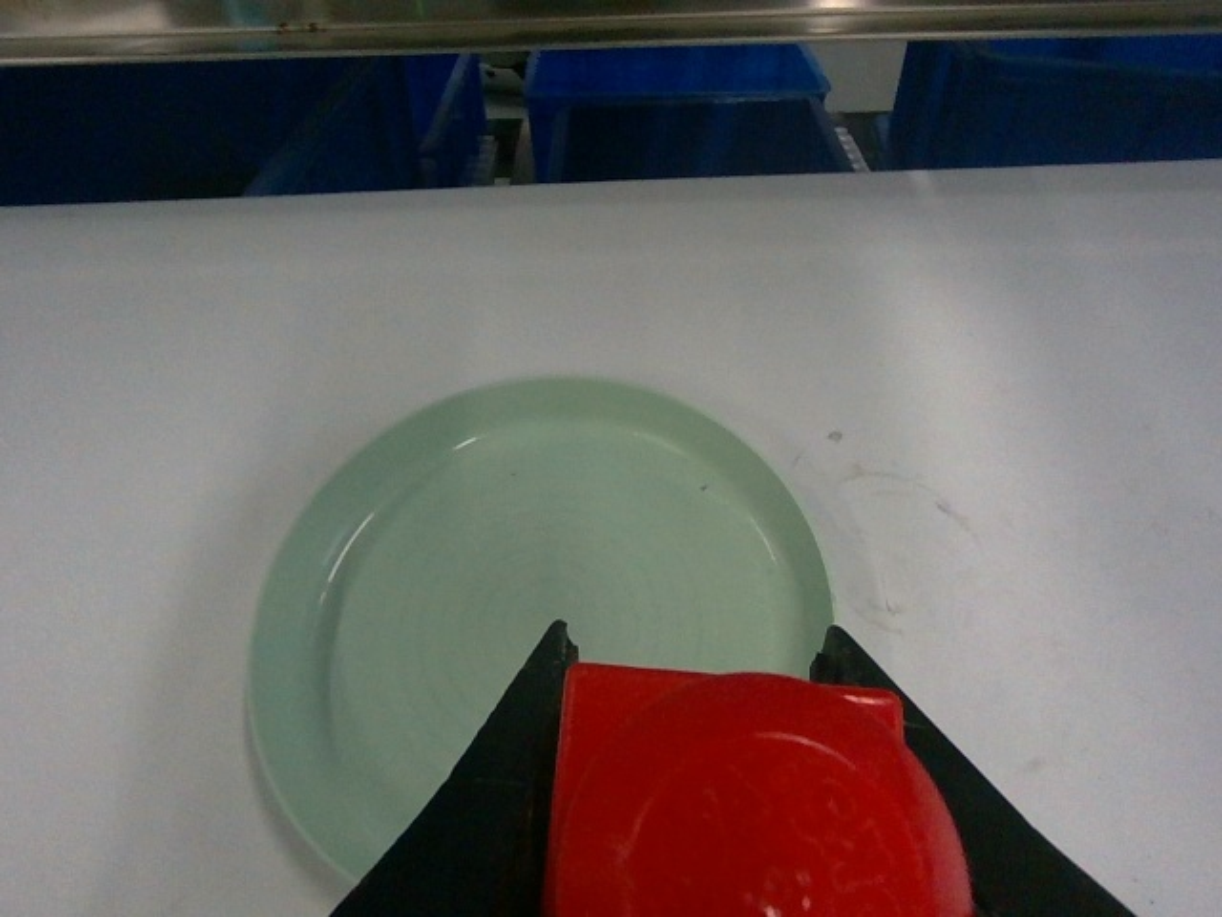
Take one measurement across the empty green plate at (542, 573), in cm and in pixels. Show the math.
Actual span ≈ 18.5 cm
Opposite edges: (248, 707), (772, 470)
Span in the image = √((772 - 248)² + (707 - 470)²) = 575 px
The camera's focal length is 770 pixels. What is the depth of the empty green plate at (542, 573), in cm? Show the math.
Distance = focal length × actual span / span in the image = 770 × 18.5 / 575 = 24.8 cm
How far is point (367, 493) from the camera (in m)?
0.277
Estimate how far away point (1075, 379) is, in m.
0.323
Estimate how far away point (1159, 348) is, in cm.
33.4
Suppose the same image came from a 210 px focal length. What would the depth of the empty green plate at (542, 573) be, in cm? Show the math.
Distance = focal length × actual span / span in the image = 210 × 18.5 / 575 = 6.8 cm
